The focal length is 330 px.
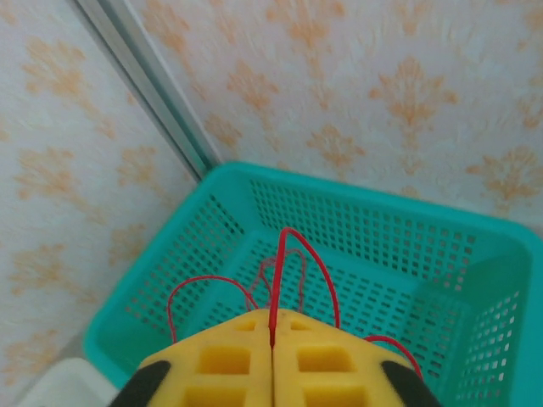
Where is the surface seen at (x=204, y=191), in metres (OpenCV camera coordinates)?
(-0.088, -0.012, 0.411)

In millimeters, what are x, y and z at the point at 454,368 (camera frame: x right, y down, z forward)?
(163, 153, 299)

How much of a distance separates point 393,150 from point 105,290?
353mm

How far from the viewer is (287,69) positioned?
267 millimetres

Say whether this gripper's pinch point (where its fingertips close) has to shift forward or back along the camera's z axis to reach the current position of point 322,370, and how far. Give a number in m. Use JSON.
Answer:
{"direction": "back", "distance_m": 0.020}

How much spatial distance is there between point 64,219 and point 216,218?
0.555 feet

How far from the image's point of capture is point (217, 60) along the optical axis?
30.0 cm

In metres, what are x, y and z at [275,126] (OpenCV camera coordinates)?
(0.000, -0.074, 0.333)

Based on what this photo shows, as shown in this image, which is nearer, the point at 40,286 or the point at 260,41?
the point at 260,41

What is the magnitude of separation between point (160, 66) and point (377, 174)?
0.807ft

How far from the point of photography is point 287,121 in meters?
0.317

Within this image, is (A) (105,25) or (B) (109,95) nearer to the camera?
(A) (105,25)

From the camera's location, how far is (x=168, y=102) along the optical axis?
36.7 cm

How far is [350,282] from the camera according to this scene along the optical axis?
388mm

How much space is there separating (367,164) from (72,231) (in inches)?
12.03

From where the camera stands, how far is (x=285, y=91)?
0.288 meters

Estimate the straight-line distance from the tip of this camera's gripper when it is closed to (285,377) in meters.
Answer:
0.034

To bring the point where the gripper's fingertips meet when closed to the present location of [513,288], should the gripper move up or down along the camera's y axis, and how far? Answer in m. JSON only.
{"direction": "down", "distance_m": 0.033}

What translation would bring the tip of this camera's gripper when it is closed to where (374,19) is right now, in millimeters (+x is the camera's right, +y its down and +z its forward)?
(60, -146, 107)

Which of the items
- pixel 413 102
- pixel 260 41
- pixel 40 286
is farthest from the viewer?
pixel 40 286

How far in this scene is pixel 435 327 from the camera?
32.8 centimetres

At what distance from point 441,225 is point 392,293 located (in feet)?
0.352

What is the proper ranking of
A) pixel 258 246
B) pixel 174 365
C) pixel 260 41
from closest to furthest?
pixel 174 365 → pixel 260 41 → pixel 258 246

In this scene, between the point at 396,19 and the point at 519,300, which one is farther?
the point at 519,300

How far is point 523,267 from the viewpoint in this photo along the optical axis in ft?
0.818

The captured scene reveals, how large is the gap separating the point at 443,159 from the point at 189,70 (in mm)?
250

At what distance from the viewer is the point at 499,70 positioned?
18.7 cm
